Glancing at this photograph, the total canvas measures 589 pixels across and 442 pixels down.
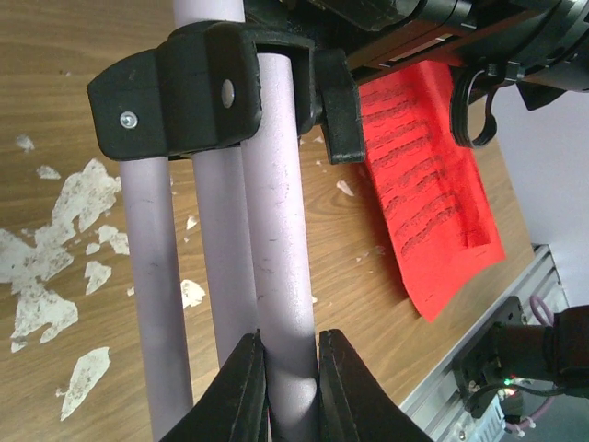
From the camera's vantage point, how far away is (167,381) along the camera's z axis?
10.0 centimetres

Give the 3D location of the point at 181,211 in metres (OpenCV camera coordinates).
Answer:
(-0.074, -0.009, 0.240)

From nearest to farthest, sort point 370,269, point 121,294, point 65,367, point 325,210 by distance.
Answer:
point 65,367 < point 121,294 < point 325,210 < point 370,269

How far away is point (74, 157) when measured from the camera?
20.6 centimetres

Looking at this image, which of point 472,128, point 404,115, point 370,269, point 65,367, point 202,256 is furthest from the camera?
point 472,128

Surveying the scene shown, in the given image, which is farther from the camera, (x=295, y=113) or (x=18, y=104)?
(x=18, y=104)

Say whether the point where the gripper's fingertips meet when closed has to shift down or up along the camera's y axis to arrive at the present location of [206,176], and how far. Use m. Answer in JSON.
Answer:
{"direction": "up", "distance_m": 0.046}

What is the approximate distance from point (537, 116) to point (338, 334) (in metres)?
0.69

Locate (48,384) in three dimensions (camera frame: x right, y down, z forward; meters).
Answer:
(-0.123, 0.080, 0.179)

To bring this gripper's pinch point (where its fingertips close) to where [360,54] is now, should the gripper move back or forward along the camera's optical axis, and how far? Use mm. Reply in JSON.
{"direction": "forward", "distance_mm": 19}

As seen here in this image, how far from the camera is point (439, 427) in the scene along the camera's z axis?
364mm

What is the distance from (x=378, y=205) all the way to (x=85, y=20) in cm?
28.6

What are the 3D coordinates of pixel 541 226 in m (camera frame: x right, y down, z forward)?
(0.454, 0.004, 0.654)

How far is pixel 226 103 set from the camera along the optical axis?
0.08 m

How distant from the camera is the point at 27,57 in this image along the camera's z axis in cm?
20.1

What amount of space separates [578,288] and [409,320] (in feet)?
1.58

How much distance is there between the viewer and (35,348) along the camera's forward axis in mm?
179

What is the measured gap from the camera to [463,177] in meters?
0.43

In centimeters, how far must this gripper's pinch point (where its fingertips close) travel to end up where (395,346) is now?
28.2

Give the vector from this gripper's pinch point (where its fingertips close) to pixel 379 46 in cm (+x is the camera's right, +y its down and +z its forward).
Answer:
(2.5, -8.8, 1.3)

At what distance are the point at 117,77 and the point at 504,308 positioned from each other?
53.9 centimetres

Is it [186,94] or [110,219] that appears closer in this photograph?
[186,94]

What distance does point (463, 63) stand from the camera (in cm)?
13.5

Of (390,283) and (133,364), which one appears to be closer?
(133,364)

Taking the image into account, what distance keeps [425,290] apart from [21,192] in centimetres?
35.7

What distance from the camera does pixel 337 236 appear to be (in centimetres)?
32.6
